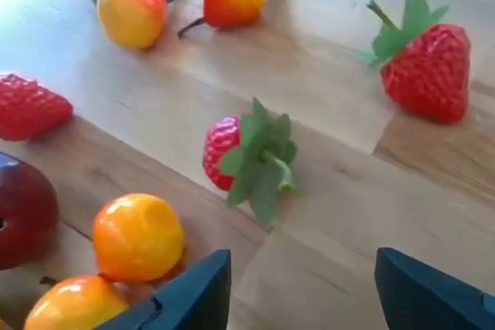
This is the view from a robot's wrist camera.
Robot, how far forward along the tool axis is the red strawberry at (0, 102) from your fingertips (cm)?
6.4 cm
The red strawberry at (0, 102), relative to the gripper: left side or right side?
left
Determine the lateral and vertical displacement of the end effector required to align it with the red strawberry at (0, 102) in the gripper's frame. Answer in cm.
left by 13.0 cm, up by 4.0 cm
